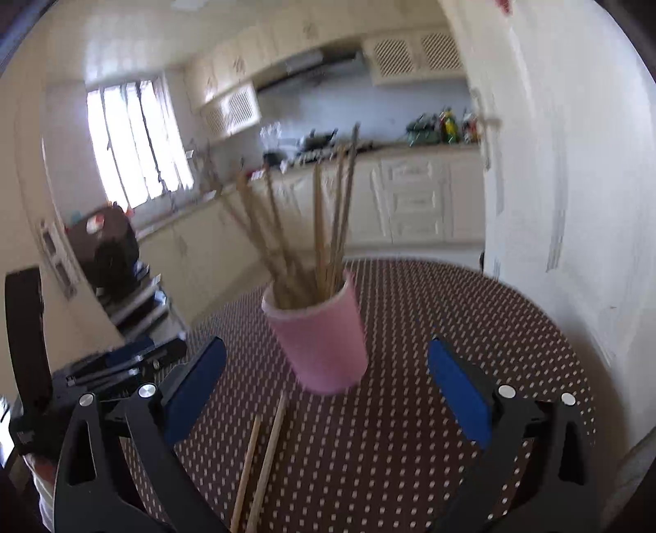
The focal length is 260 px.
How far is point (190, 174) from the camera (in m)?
2.103
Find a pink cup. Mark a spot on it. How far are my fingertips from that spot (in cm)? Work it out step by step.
Where the fingertips would meet: pixel (329, 338), depth ≈ 12.9 cm
Pink cup: pixel (322, 339), depth ≈ 19.2 cm
Forward = object depth − fingertip depth = 19.2 − 12.9 = 6.3 cm
Right of the fingertips ≈ -0.5 cm
Down from the fingertips ≈ 1.9 cm
Straight-line distance = √(forward² + right² + down²) = √(6.3² + (-0.5)² + 1.9²) = 6.6 cm
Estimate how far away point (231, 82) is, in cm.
172.6
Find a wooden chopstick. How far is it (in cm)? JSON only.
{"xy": [258, 417], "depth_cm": 22.0}
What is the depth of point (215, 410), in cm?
23.5
